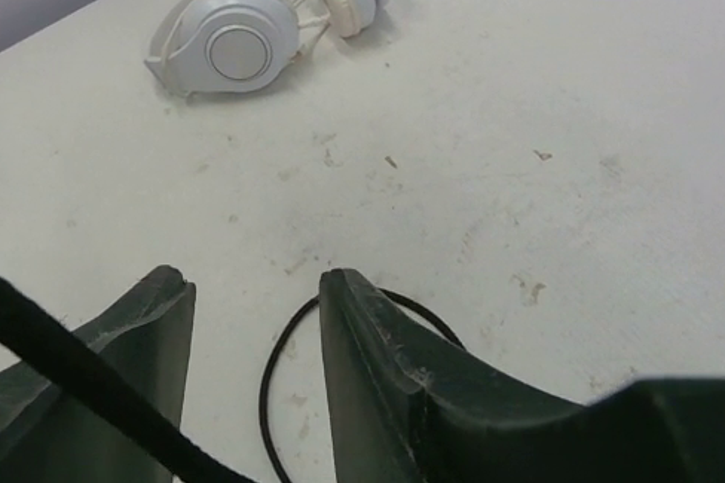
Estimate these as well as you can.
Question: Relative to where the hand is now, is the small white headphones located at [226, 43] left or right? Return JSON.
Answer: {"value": "left"}

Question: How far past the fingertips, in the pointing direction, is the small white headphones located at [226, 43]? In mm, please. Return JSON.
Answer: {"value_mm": 305}

